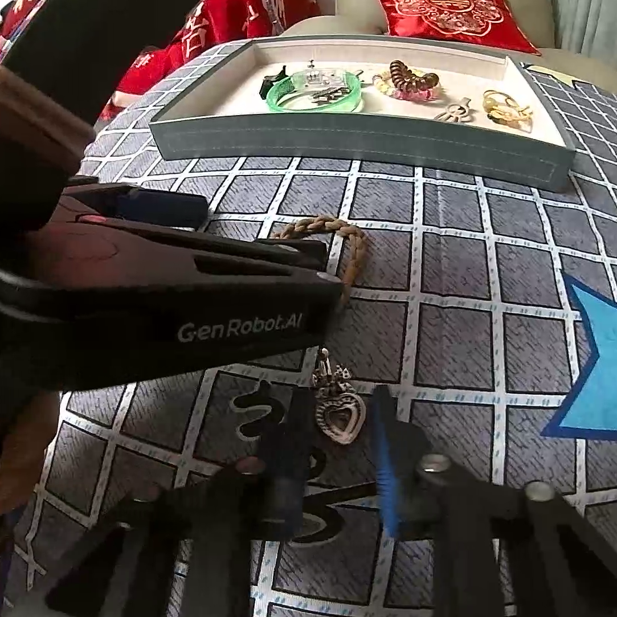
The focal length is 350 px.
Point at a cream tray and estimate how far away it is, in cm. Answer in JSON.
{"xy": [524, 156], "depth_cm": 17.6}
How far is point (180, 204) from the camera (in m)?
0.16
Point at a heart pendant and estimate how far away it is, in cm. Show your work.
Pixel: (340, 413)
Endpoints: (329, 437), (351, 392)
Apparent size = √((351 - 329)² + (437 - 392)²) = 50 px
True size ≈ 1.8 cm
Distance = focal length × true size / apparent size = 350 × 1.8 / 50 = 12.6 cm
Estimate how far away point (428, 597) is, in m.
0.09
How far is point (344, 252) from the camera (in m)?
0.17
